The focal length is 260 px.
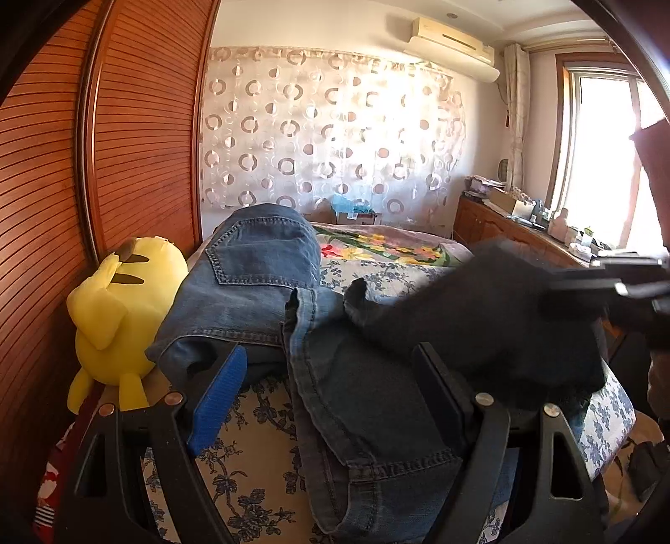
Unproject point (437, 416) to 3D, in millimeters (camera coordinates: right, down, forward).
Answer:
(38, 48, 78)

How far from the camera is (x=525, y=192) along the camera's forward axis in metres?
1.586

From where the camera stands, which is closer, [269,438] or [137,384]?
[269,438]

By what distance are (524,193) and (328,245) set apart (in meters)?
1.749

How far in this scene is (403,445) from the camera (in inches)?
5.53

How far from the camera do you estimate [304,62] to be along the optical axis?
1409 mm

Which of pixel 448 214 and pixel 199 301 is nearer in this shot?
pixel 199 301

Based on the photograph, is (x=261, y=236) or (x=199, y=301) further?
(x=261, y=236)

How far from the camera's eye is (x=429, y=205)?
2.018 meters

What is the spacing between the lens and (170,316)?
0.637ft

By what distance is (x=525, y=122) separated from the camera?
1368 mm

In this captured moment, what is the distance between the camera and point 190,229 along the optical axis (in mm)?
1044

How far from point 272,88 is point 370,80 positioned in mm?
738

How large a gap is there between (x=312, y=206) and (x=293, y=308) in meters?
1.899

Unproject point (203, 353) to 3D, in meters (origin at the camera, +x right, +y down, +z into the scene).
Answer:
(-0.100, 0.057, 0.183)

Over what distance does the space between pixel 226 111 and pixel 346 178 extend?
109.1 cm

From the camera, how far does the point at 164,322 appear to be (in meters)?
0.190

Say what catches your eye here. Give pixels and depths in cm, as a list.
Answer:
- floral blanket (377, 245): 124.9 cm
- wooden wardrobe (143, 126): 53.3 cm
- jeans (260, 272): 26.6 cm
- bed (251, 481): 13.6 cm
- yellow plush toy (122, 306): 37.2 cm
